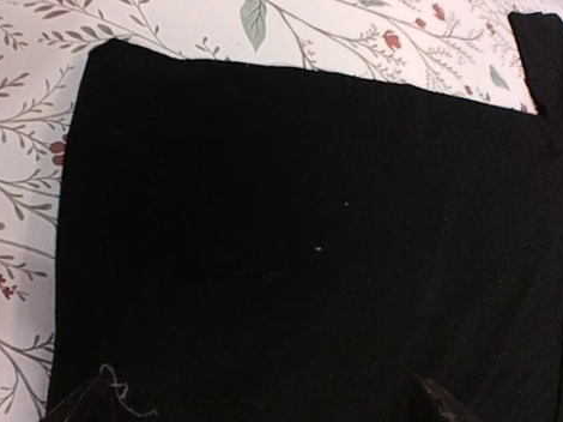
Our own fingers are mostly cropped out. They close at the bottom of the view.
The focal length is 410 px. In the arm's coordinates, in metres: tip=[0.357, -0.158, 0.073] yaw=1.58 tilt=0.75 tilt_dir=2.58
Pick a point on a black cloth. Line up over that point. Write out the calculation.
Black cloth: pixel (288, 242)
Going straight down, the gripper lands at: (183, 350)
Error right in the picture ≈ 0.047 m
Error up in the picture ≈ 0.045 m
Picture right, in the arm's axes = (cos(yaw), sin(yaw)) = (cos(1.58), sin(1.58)) = (-0.009, 1.000)
Picture up, in the arm's axes = (-sin(yaw), cos(yaw)) = (-1.000, -0.009)
Move = error right * picture right + error up * picture up = 0.047 * (-0.009, 1.000) + 0.045 * (-1.000, -0.009) = (-0.045, 0.047) m
New position = tip + move = (0.357, -0.158) + (-0.045, 0.047) = (0.312, -0.111) m
Length of the move = sqrt((-0.045)^2 + 0.047^2) = 0.065 m
Lined up already (within 0.02 m)? 0.065 >= 0.02, so no
